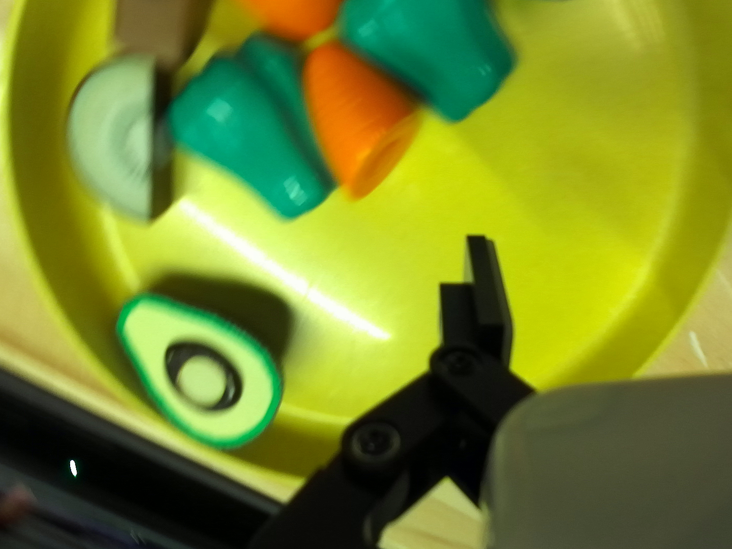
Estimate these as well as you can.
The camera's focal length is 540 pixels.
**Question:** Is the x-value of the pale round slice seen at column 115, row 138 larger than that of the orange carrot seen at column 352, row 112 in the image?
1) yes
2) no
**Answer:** 2

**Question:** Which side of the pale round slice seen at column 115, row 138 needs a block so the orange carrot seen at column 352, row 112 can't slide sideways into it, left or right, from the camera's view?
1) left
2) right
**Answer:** 2

